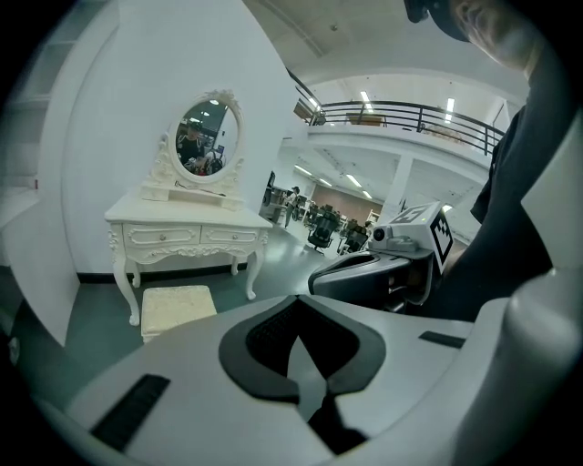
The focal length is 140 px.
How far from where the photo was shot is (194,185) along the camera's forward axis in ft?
2.594

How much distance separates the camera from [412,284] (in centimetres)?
11.9

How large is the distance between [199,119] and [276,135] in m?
0.629

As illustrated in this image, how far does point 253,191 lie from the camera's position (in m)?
1.128

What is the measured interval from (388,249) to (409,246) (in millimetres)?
33

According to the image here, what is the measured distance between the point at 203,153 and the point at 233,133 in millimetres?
272

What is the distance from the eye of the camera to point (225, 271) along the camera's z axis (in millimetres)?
1360

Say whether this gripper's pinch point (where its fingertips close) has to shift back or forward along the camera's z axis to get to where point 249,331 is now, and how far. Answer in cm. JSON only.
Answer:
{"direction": "back", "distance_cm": 5.2}

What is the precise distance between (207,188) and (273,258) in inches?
56.09

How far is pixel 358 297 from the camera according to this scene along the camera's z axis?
11.9cm

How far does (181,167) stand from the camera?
692 mm

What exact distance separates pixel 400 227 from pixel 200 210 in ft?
3.062

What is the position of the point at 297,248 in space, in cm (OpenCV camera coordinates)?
(5.6, 40.1, 280.3)

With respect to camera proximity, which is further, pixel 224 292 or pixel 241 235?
pixel 224 292

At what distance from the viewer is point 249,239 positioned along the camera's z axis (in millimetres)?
884

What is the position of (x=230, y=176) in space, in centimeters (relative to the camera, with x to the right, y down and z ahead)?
(-48.3, -40.0, 94.6)

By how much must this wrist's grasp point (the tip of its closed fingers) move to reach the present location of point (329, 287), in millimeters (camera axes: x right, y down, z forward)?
(25, 3, 13)

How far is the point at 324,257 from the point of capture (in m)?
2.869

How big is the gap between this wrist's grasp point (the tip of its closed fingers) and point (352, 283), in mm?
47

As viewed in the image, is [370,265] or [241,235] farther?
[241,235]

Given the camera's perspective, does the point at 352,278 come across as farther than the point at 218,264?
No

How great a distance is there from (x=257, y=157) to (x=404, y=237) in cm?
116.1

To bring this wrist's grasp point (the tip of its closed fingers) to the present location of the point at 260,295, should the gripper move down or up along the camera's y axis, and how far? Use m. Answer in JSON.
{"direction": "down", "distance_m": 0.600}

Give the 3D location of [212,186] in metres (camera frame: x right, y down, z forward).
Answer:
(-0.593, -0.308, 0.881)

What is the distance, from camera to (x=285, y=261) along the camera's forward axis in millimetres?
2094

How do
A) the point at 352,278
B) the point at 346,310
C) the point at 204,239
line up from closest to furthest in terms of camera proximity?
1. the point at 346,310
2. the point at 352,278
3. the point at 204,239

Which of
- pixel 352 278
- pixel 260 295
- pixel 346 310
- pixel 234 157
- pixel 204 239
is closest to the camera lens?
pixel 346 310
